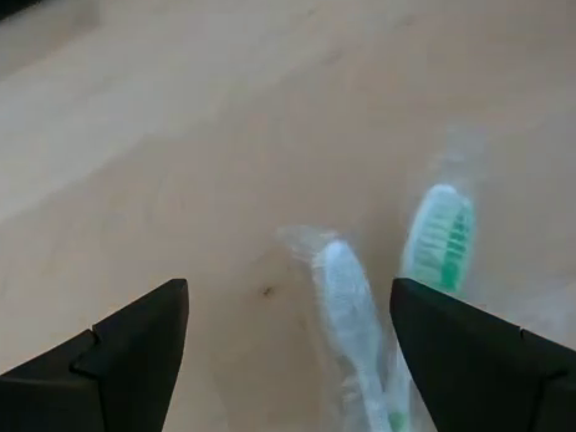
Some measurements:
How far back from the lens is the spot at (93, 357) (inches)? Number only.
2.4

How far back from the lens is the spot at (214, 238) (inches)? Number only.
5.0

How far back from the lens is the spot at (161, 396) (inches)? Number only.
3.2

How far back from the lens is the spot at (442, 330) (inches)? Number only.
3.3

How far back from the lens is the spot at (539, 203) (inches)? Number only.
5.2

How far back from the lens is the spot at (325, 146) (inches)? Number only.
5.2

